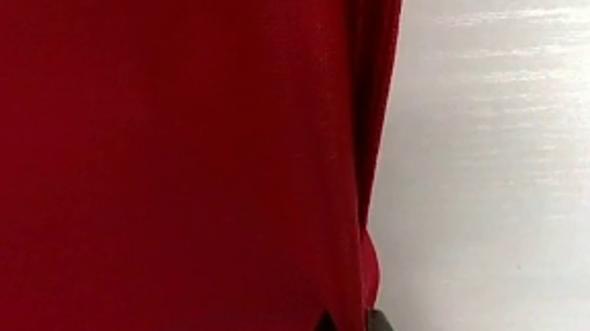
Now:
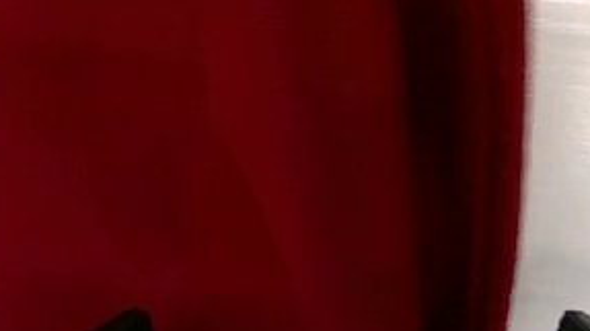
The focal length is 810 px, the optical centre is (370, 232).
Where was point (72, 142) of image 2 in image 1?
[90, 253]
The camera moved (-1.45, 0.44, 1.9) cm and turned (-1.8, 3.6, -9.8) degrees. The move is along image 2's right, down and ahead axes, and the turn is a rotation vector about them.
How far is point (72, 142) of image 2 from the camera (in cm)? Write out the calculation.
Match in image 1: (90, 253)
Lens distortion: small
Corrected for the turn = (90, 253) rotated by (1.8, -3.6, 9.8) degrees = (34, 174)
Shift in x = 34 − 72 = -38 px
Pixels from centre = 34 − 370 = -336 px
Depth = (focal length × move right − pixels from centre × move ahead) ÷ shift = (810 × (-1.45) − (-336) × 1.9) ÷ (-38) = (-1174.5 − (-638.4)) ÷ (-38) = -536.1 ÷ (-38) = 14.1 cm
